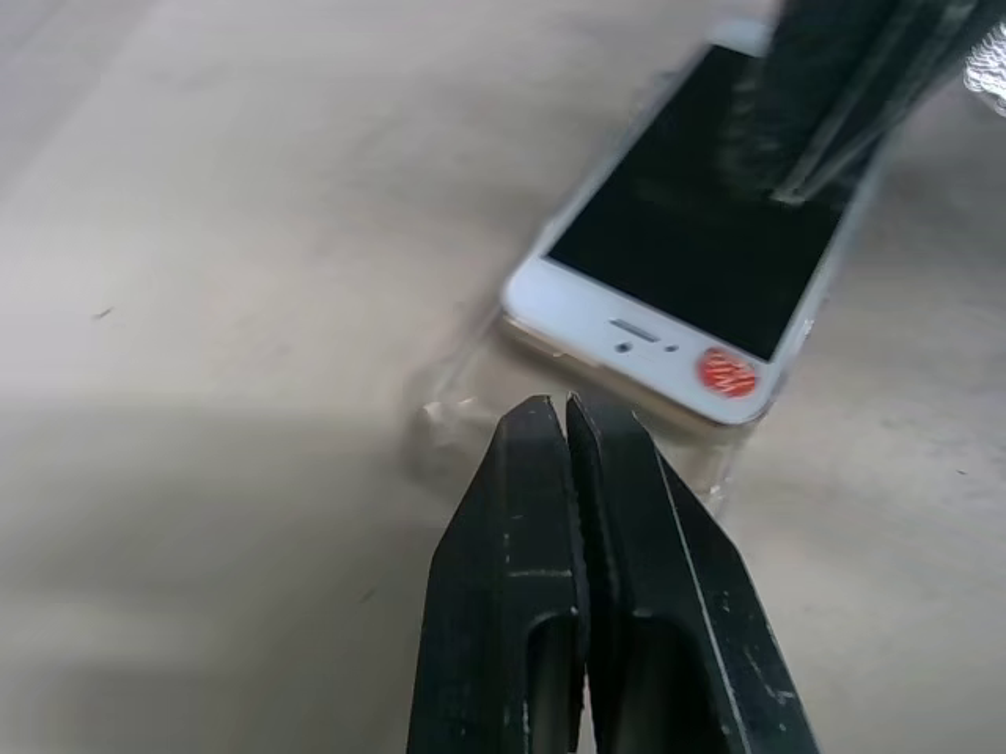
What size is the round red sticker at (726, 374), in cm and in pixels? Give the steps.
Real span ≈ 1.1 cm
Edge pixels: (700, 361), (754, 388)
Apparent span = √((754 − 700)² + (388 − 361)²) = 60 px
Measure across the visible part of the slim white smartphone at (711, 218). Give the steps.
Real span ≈ 5.7 cm
Edge pixels: (605, 162), (828, 281)
Apparent span = √((828 − 605)² + (281 − 162)²) = 253 px
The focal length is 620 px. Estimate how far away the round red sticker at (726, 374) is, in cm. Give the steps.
Depth = focal length × real span ÷ apparent span = 620 × 1.1 ÷ 60 = 11.4 cm
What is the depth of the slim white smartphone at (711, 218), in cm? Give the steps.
Depth = focal length × real span ÷ apparent span = 620 × 5.7 ÷ 253 = 14.0 cm
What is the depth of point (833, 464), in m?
0.121
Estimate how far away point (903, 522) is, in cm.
11.5
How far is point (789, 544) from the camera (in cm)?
11.3
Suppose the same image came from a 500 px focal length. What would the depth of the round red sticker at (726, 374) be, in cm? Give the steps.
Depth = focal length × real span ÷ apparent span = 500 × 1.1 ÷ 60 = 9.2 cm
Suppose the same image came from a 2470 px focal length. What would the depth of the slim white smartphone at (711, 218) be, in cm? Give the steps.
Depth = focal length × real span ÷ apparent span = 2470 × 5.7 ÷ 253 = 55.6 cm
